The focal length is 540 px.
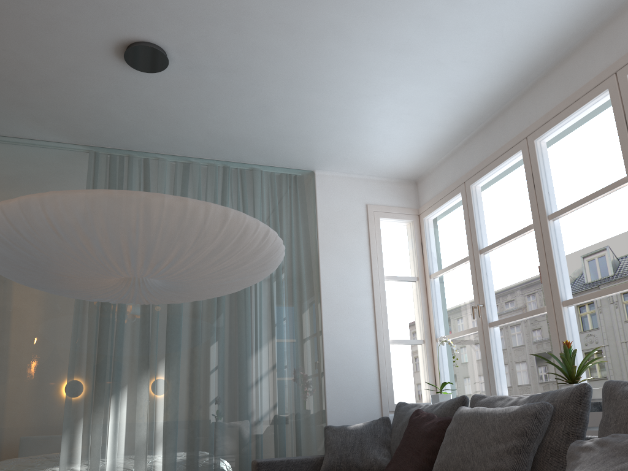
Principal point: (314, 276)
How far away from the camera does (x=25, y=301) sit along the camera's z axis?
3.55 m

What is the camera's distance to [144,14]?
107 inches

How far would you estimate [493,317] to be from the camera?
36.9m

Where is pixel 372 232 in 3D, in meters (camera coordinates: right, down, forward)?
(0.49, -0.36, 4.52)

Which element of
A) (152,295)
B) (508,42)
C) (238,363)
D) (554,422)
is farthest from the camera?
(238,363)

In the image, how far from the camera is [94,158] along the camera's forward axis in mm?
3939

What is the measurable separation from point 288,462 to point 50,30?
2.81 m

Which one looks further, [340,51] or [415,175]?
[415,175]

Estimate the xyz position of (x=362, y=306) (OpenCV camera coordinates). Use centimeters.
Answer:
(38, 24, 432)

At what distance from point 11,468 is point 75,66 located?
7.91ft

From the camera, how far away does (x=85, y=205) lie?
79.1 inches

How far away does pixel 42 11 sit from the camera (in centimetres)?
268

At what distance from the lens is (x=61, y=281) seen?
2505 millimetres

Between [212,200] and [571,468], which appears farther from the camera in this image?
[212,200]

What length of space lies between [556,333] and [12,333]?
11.0 feet

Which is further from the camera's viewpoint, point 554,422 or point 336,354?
point 336,354

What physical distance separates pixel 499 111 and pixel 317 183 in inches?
59.2

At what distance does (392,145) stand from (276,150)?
891mm

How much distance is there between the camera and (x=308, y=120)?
12.3 feet

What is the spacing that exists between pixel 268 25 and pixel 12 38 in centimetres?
135

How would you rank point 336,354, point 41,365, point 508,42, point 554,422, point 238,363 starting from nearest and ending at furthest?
point 554,422 < point 508,42 < point 41,365 < point 238,363 < point 336,354

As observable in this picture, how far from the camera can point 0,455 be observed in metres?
3.28

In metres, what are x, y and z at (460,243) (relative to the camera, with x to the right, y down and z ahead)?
(8.15, -1.80, 30.10)
